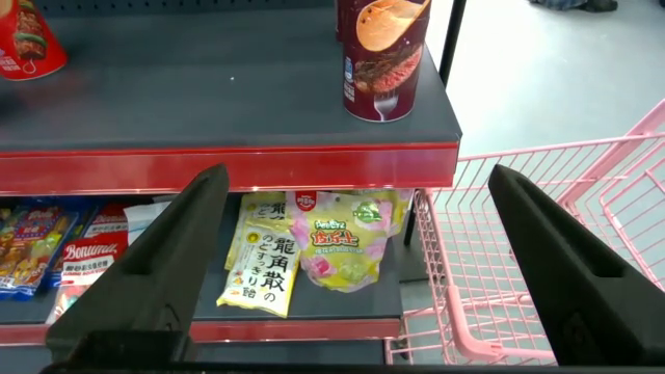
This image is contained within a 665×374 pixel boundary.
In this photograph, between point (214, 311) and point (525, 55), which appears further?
point (525, 55)

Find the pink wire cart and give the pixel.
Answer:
[457,316]

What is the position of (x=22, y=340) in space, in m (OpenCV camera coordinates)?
(-0.563, 0.278, 0.630)

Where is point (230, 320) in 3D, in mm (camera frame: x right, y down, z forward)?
(-180, 237, 612)

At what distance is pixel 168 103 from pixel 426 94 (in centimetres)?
25.3

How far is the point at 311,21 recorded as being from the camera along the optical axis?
47.3 cm

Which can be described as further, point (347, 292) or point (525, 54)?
point (525, 54)

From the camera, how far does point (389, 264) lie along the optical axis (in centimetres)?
67.6

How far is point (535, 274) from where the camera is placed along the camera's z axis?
3.84 inches

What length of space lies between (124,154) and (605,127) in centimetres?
227.3

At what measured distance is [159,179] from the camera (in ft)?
0.995

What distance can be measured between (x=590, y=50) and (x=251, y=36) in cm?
274.0

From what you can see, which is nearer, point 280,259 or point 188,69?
point 188,69

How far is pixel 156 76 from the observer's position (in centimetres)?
38.0

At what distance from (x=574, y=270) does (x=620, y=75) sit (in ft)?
9.113

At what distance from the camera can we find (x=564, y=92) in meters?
2.024

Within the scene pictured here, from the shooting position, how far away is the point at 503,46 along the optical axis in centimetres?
233.2

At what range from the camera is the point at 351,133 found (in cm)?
29.4
